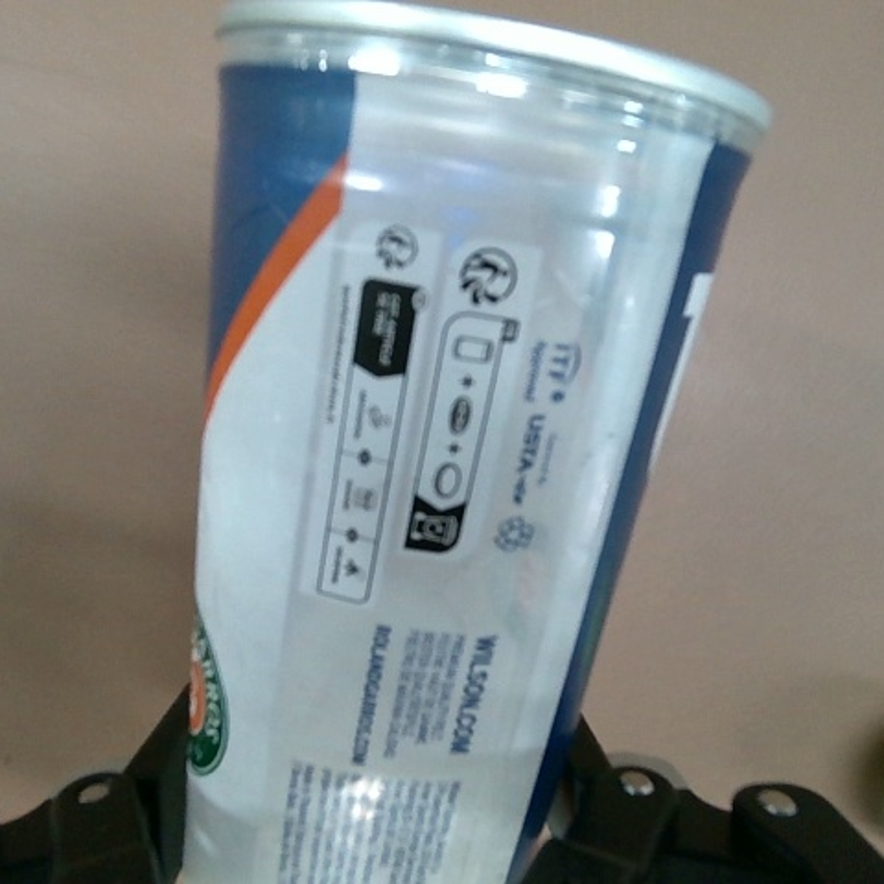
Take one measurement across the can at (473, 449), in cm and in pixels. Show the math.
True span ≈ 6.1 cm
Opposite edges: (203, 438), (652, 457)
Span in pixels = √((652 - 203)² + (457 - 438)²) = 449 px
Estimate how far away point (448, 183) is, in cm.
7.6
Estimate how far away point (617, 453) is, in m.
0.09
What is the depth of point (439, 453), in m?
0.09
